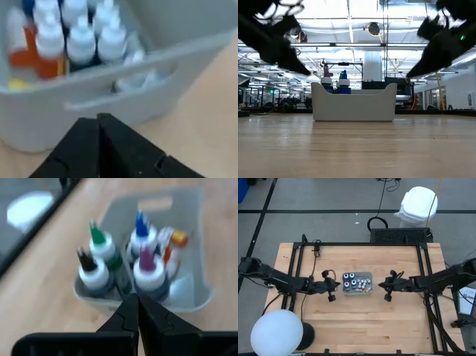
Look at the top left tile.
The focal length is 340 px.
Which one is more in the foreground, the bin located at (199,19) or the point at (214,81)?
The bin located at (199,19), I think.
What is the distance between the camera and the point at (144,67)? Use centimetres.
15.5cm, roughly.
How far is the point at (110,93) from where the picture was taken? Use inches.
Looks like 6.7in.
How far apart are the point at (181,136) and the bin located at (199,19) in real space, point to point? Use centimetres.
I get 7.0cm.
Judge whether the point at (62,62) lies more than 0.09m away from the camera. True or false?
True
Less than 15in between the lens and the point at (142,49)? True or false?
True
